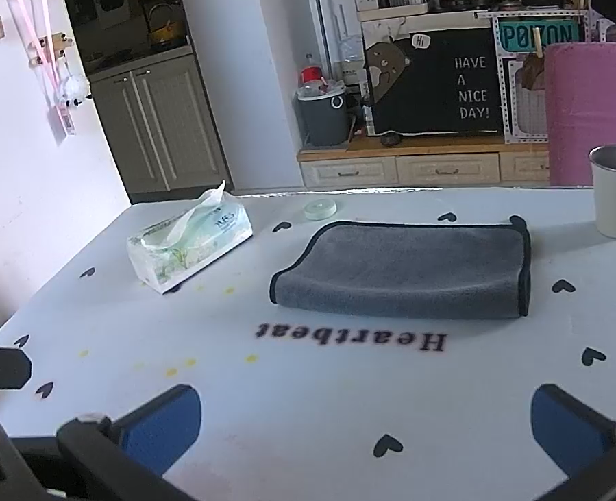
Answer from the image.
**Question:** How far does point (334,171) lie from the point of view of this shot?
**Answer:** 250.2 cm.

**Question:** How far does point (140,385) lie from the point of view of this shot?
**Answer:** 55.4 cm.

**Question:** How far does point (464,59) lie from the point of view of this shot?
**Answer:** 203.0 cm.

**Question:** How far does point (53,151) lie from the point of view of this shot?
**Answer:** 129.6 cm.

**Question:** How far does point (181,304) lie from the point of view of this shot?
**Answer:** 67.9 cm.

